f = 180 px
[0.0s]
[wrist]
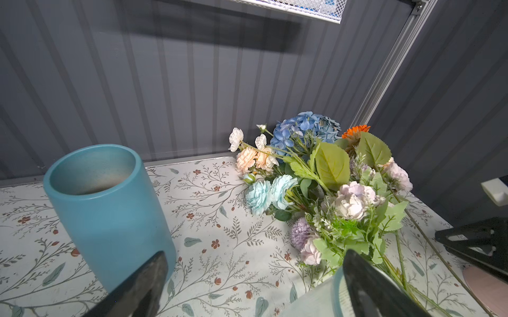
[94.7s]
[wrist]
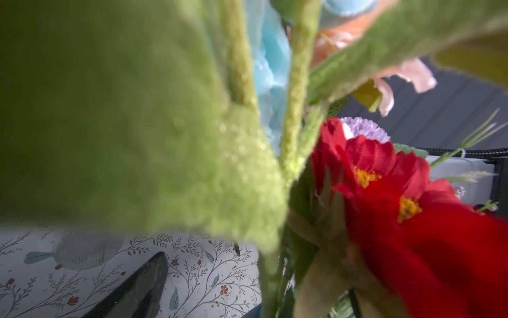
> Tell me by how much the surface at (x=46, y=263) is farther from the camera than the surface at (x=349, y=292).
0.178 metres
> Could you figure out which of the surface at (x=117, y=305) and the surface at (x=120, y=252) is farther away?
the surface at (x=120, y=252)
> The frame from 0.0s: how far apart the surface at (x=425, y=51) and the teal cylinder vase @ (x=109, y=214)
0.816 metres
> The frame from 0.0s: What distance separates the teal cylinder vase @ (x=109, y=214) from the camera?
0.157 metres
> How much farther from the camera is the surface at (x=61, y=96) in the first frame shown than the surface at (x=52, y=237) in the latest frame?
0.061 metres
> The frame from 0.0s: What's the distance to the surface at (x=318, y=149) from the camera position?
0.440 metres
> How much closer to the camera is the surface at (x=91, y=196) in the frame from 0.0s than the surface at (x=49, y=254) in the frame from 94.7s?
0.126 metres
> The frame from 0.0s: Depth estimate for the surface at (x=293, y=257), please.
0.350 metres
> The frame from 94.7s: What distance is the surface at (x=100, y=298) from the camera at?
0.258 metres
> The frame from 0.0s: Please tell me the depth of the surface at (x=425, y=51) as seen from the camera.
0.532 metres
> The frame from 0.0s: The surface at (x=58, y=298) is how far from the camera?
0.255 metres
